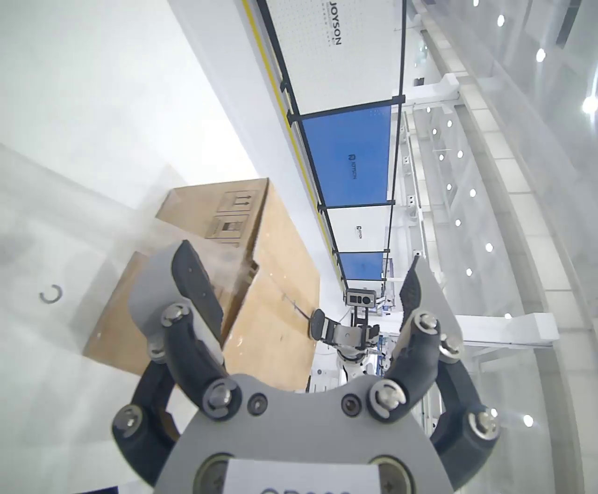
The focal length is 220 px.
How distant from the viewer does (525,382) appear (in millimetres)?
3886

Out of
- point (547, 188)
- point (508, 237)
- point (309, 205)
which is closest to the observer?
point (309, 205)

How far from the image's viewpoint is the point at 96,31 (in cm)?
22.1

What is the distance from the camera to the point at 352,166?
284.0cm

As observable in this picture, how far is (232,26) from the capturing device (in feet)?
4.815

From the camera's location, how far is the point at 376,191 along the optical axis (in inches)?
123.65

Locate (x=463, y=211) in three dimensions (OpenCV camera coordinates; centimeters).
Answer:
(409.4, -91.3, 567.6)

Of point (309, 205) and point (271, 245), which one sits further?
point (309, 205)

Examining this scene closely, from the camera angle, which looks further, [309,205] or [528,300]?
[528,300]

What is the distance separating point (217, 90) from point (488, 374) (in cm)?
713.0

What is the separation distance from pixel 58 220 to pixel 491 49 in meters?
7.546

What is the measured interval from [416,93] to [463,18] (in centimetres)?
267.8

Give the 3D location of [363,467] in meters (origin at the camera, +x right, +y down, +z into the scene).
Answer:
(0.013, 0.048, 0.046)

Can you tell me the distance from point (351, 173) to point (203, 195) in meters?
2.900

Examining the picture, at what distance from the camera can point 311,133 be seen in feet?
8.369

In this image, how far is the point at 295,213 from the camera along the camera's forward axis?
2.650m

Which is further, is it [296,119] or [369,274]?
[369,274]

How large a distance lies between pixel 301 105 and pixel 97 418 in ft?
8.745

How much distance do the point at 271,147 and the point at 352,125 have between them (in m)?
0.963

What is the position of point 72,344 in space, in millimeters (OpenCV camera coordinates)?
(-238, 99, 211)

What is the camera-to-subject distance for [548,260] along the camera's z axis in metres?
3.677

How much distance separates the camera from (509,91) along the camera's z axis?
163.64 inches

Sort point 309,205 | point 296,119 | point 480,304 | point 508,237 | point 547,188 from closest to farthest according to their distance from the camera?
point 296,119
point 309,205
point 547,188
point 508,237
point 480,304
